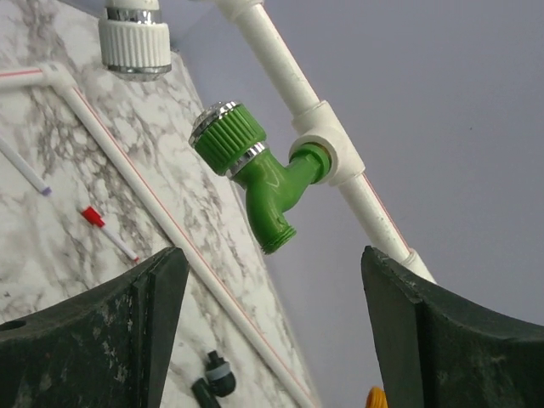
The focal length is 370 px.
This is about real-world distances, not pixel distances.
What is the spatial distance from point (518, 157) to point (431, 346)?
0.621 metres

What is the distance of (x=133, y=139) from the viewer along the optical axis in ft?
2.199

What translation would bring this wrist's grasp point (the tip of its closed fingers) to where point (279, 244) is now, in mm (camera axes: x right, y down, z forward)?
(3, 1, 39)

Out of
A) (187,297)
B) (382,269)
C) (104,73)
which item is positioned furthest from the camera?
(104,73)

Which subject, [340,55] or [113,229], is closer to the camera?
[113,229]

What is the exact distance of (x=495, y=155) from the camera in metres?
0.588

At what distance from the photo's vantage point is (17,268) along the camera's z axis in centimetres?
43.2

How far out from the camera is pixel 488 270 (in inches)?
23.73

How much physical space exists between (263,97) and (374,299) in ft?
2.502

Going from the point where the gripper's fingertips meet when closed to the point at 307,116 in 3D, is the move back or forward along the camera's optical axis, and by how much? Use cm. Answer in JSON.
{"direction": "forward", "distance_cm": 12.8}

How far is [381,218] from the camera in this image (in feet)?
0.973

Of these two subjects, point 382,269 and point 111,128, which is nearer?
point 382,269

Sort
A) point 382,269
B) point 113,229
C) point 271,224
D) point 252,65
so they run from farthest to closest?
point 252,65 > point 113,229 > point 271,224 > point 382,269

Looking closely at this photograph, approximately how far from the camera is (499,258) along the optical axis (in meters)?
0.593

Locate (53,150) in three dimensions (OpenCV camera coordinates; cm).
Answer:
(-31.1, -7.6, 53.6)

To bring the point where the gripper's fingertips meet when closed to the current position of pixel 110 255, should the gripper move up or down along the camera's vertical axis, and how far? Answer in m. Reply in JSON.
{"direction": "down", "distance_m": 0.054}

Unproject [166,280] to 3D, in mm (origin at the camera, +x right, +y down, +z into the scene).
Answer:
(-35, 26, 125)

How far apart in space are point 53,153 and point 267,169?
1.495 ft

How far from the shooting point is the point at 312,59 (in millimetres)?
765

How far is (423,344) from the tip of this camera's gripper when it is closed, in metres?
0.077

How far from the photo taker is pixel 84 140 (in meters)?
0.586

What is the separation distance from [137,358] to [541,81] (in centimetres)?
67.8

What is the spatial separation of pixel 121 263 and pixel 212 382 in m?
0.224

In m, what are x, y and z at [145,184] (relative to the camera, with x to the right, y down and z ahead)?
(-0.206, -0.031, 0.610)

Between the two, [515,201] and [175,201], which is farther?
[175,201]

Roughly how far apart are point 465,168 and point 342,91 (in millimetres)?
276

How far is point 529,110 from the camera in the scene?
0.560m
